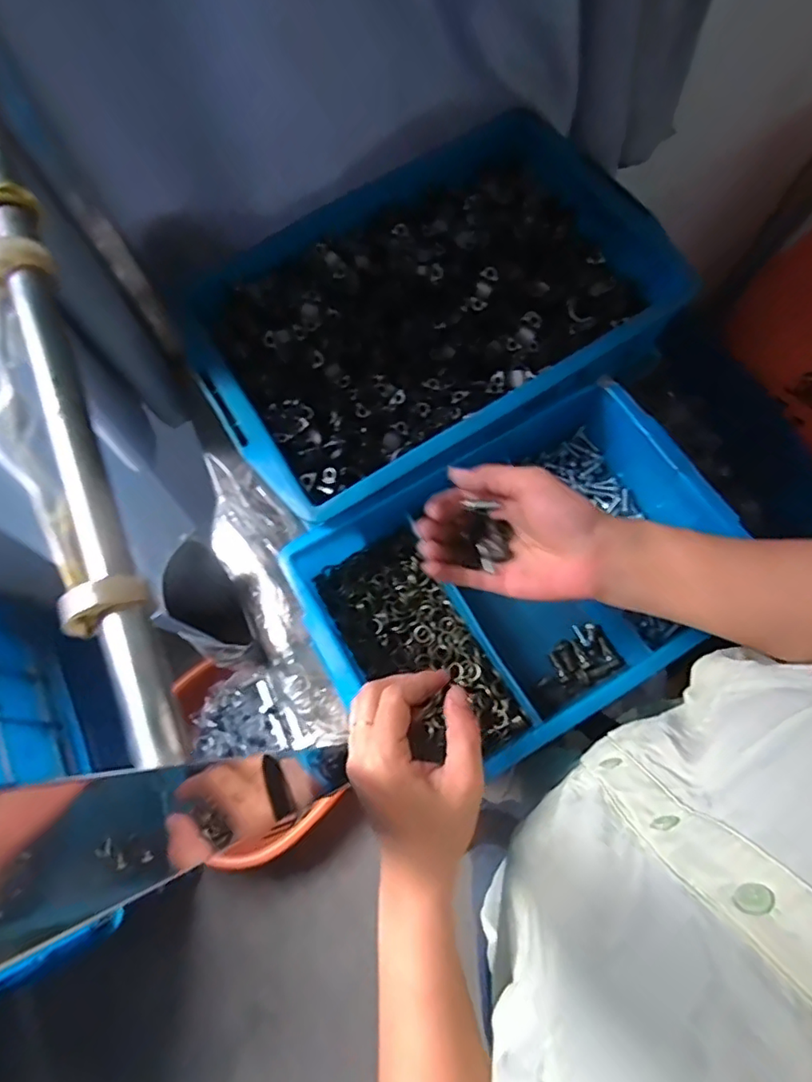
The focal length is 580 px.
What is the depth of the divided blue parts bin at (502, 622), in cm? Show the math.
Opposite edges: (335, 688), (714, 491)
True size: about 37.6 cm
Size in the image = sqrt((714 - 335)^2 + (688 - 491)^2) = 427 px
Distance = focal length * true size / size in the image = 580 * 37.6 / 427 = 51.1 cm
